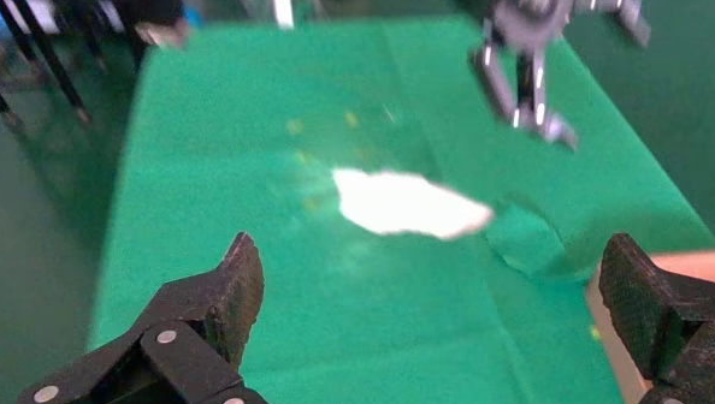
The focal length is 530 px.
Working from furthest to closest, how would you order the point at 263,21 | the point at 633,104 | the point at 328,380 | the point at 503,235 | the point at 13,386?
the point at 263,21 → the point at 633,104 → the point at 13,386 → the point at 503,235 → the point at 328,380

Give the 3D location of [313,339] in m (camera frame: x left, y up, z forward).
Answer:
(0.036, -0.113, 0.432)

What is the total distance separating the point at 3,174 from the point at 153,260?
4.361 ft

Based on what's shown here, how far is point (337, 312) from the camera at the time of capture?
17.70 inches

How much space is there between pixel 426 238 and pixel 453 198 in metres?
0.060

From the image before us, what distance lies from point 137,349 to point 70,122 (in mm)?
1818

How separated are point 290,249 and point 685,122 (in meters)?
1.605

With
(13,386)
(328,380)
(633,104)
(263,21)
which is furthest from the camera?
(263,21)

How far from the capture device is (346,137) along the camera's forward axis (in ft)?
1.994

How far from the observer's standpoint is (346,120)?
2.062 feet

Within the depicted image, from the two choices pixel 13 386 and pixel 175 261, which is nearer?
pixel 175 261

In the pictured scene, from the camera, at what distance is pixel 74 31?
191.9 cm

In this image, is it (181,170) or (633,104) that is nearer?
(181,170)

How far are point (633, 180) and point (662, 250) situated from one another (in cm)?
9.4

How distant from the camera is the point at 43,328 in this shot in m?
1.215

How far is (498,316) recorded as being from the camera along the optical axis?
443 millimetres

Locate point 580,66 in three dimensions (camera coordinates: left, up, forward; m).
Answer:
(-0.299, 0.181, 0.686)

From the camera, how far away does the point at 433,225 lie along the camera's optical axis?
51.5cm

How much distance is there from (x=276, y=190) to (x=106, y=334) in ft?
0.671

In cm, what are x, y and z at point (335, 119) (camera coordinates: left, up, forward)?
(2.6, 9.8, 63.1)

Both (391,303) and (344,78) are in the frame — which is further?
(344,78)

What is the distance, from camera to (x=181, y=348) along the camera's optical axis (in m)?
0.098

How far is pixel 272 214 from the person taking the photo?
0.528 metres
